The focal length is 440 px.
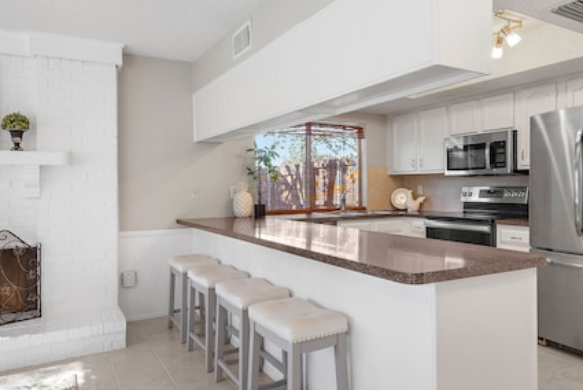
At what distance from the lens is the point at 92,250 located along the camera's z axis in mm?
3908

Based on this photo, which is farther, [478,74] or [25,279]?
[25,279]

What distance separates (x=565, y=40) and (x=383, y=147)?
2.76 meters

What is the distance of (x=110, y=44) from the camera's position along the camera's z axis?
389 cm

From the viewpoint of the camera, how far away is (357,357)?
2143mm

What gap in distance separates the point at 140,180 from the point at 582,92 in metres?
4.06

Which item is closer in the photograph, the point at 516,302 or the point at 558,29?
the point at 516,302

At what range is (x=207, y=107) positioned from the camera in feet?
13.5

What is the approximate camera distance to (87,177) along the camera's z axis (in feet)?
12.7

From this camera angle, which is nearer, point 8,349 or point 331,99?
point 331,99

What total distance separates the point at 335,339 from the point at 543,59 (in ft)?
9.72

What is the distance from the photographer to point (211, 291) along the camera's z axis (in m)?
3.05

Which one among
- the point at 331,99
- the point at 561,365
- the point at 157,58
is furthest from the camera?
the point at 157,58

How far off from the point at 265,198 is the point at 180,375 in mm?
2429

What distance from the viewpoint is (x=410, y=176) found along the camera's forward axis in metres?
5.97

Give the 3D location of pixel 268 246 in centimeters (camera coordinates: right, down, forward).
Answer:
(-14, 31, 263)

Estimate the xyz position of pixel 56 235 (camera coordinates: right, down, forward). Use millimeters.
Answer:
(-2007, 344, 3780)

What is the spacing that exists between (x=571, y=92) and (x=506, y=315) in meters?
2.80

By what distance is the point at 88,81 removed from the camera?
387 cm

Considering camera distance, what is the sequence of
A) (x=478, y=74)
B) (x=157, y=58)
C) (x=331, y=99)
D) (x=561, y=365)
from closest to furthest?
1. (x=478, y=74)
2. (x=331, y=99)
3. (x=561, y=365)
4. (x=157, y=58)

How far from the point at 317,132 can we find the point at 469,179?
1.89 metres

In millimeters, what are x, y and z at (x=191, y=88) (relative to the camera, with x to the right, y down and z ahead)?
(-1033, -1098, 4517)

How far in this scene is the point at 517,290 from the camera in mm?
1938
